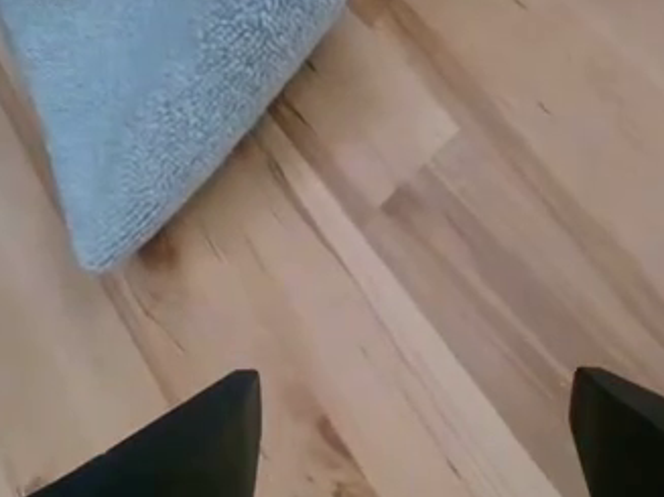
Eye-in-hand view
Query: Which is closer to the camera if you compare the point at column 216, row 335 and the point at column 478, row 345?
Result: point at column 478, row 345
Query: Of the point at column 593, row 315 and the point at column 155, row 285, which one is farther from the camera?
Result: point at column 155, row 285
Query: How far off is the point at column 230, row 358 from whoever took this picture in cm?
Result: 22.4
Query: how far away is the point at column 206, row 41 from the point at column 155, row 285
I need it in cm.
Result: 8.9
